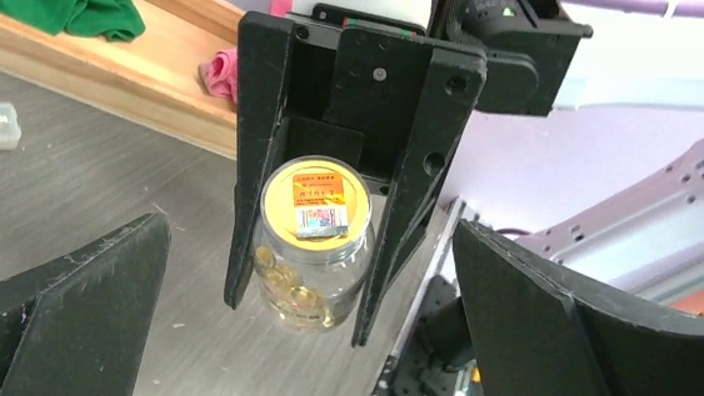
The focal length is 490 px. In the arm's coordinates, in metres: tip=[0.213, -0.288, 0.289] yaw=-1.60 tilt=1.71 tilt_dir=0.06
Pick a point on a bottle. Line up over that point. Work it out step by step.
Bottle: pixel (314, 236)
Going straight down, the gripper lands: below the image
Offset right in the image ≈ 0.010 m
Offset up in the image ≈ 0.009 m
Image right, in the arm's axes = (cos(yaw), sin(yaw)) = (cos(-1.60), sin(-1.60)) = (-0.029, -1.000)
Image up, in the arm's axes = (-sin(yaw), cos(yaw)) = (1.000, -0.029)
Move = offset right × image right + offset up × image up = 0.010 × (-0.029, -1.000) + 0.009 × (1.000, -0.029) = (0.009, -0.010) m
Target = tip + move = (0.213, -0.288) + (0.009, -0.010) = (0.222, -0.298) m
Length of the move = √(0.009² + (-0.010)²) = 0.013 m
Lined up to begin with (within 0.02 m)? 0.013 < 0.02, so yes
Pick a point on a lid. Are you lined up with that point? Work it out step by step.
Lid: pixel (311, 184)
Going straight down, the gripper lands: below the image
Offset right in the image ≈ 0.006 m
Offset up in the image ≈ 0.029 m
Image right, in the arm's axes = (cos(yaw), sin(yaw)) = (cos(-1.60), sin(-1.60)) = (-0.029, -1.000)
Image up, in the arm's axes = (-sin(yaw), cos(yaw)) = (1.000, -0.029)
Move = offset right × image right + offset up × image up = 0.006 × (-0.029, -1.000) + 0.029 × (1.000, -0.029) = (0.029, -0.007) m
Target = tip + move = (0.213, -0.288) + (0.029, -0.007) = (0.242, -0.295) m
Length of the move = √(0.029² + (-0.007)²) = 0.030 m
Lined up (within 0.02 m)? 0.030 ≥ 0.02, so no
